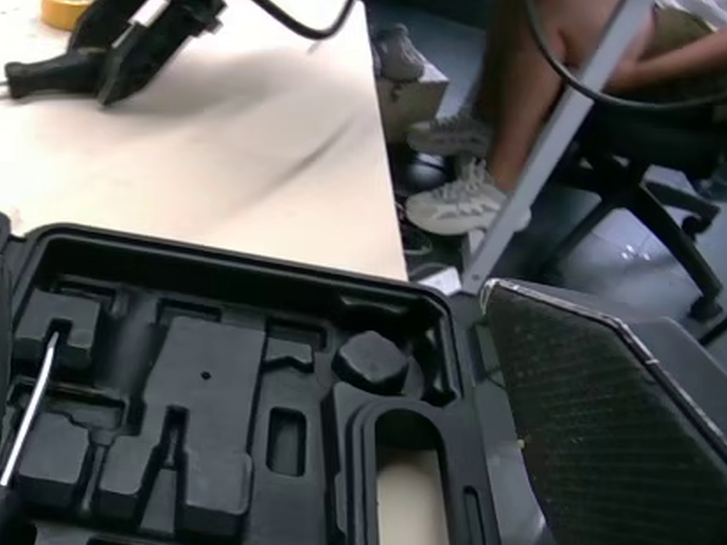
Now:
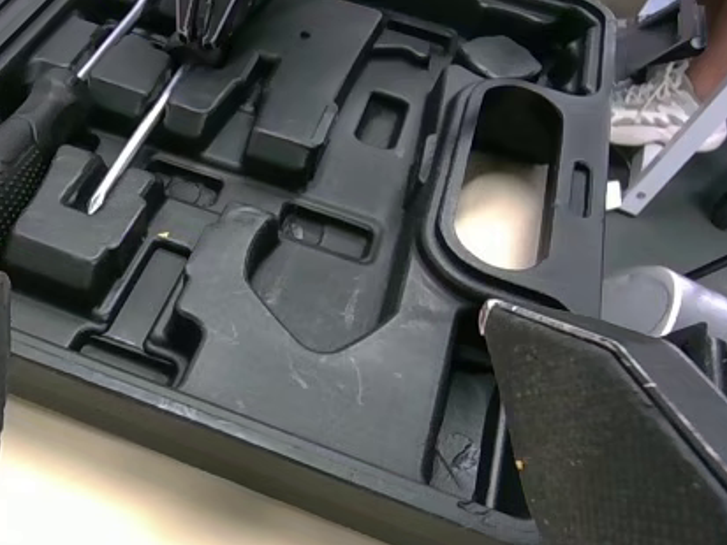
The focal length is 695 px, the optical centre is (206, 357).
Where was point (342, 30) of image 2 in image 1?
[236, 361]
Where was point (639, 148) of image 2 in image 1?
[465, 235]
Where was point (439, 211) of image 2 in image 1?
out of view
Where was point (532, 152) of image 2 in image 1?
[418, 443]
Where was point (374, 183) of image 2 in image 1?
[296, 521]
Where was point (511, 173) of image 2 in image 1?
[405, 465]
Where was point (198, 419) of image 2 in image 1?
out of view
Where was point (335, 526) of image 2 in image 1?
out of view
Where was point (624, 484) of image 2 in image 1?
on the gripper
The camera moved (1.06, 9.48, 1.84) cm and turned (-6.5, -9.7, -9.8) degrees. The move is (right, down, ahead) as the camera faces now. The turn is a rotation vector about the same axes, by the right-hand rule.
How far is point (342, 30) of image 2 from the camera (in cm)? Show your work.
In image 1: (236, 361)
Lens distortion: small
With the camera's turn undone = (236, 361) rotated by (6.5, 9.7, 9.8) degrees = (362, 297)
Shift in y = 297 − 30 = 267 px
Pixels from centre = 297 − 357 = -60 px
Depth = (focal length × move down − pixels from centre × move ahead) / shift = (695 × 9.48 − (-60) × 1.84) / 267 = (6588.6 − (-110.4)) / 267 = 6699 / 267 = 25.1 cm
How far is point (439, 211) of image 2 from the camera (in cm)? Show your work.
In image 1: out of view, so can't triangulate
Estimated depth ≈ 19.5 cm
